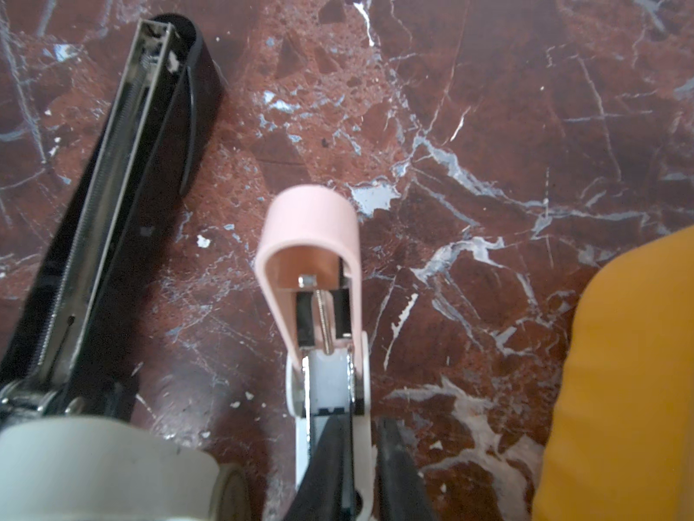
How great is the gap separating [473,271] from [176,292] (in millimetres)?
128

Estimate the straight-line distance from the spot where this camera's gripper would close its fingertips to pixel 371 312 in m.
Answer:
0.043

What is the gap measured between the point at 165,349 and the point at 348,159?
0.360 ft

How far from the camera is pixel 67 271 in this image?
105mm

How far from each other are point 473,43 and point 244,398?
0.191 meters

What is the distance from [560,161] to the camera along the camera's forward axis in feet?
0.442

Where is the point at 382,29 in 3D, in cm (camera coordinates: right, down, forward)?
(1.9, -11.2, 15.3)

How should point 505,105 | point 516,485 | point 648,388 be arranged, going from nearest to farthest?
1. point 648,388
2. point 516,485
3. point 505,105

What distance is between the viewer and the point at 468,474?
0.110 m

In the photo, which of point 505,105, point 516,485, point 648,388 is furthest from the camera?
point 505,105

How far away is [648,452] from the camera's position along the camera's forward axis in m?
0.064

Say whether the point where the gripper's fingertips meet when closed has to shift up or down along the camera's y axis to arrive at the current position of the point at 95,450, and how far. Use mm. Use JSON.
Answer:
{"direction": "up", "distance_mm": 17}

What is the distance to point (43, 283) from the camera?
10.5cm

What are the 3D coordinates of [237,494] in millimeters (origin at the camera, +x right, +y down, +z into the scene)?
(-38, 76, 103)

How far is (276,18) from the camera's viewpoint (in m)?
0.156

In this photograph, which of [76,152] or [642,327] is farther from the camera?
[76,152]

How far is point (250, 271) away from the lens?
5.06 inches

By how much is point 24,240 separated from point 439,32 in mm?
217

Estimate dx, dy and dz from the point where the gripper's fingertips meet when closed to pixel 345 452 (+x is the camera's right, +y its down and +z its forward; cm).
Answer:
(-0.3, 0.5, -0.3)

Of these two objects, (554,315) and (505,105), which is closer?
(554,315)

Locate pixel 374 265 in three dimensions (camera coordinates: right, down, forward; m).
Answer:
(0.012, 0.002, 0.127)

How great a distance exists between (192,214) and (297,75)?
0.082m

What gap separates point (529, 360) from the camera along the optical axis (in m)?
0.117

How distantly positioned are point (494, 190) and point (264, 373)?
0.125 metres

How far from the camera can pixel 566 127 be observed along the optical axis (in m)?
0.138

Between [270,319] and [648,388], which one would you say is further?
[270,319]

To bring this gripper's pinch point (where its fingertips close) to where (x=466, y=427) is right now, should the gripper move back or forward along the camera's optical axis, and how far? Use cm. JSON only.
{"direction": "forward", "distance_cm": 1.9}
